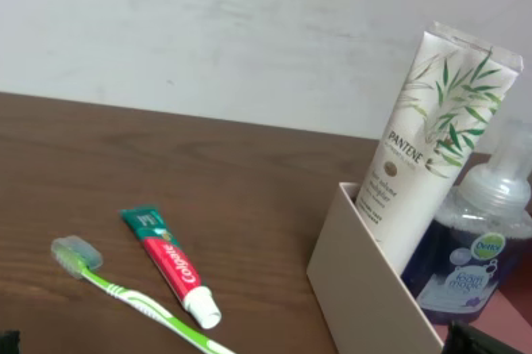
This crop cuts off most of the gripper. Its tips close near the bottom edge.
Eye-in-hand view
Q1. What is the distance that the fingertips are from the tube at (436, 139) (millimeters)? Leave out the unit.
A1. 207

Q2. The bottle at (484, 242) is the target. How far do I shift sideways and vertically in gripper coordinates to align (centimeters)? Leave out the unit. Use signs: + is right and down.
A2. 18.1, 9.1

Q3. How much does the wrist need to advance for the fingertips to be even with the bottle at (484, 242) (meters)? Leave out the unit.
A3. 0.186

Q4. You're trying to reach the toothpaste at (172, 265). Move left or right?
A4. left

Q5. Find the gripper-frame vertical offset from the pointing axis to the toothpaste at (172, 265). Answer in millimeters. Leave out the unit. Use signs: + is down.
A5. 120

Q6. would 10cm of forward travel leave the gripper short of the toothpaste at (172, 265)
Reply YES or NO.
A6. YES.

